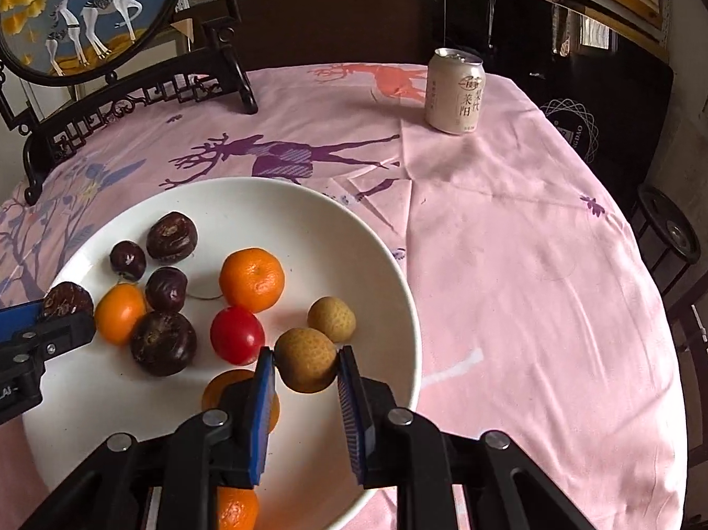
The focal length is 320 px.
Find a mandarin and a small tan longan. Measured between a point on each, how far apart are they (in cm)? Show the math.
Mandarin: pixel (253, 279), depth ≈ 17.4 cm
Small tan longan: pixel (331, 314), depth ≈ 16.4 cm
Difference across the image ≈ 4.6 cm
Depth difference = 17.4 - 16.4 = 1.0 cm
Straight-line distance = √(difference across the image² + depth difference²) = √(4.6² + 1.0²) = 4.7 cm
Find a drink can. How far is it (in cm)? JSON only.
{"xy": [456, 79], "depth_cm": 25.4}
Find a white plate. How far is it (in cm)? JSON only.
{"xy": [96, 392], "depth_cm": 16.9}
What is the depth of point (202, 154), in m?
0.320
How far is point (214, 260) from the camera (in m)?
0.221
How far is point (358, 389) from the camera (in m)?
0.089
